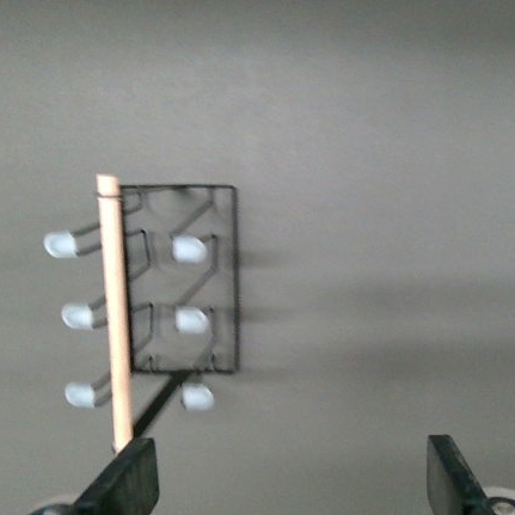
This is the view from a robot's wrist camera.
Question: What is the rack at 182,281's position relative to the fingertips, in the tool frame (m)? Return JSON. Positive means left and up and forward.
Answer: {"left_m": 0.157, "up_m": 0.041, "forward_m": 0.389}

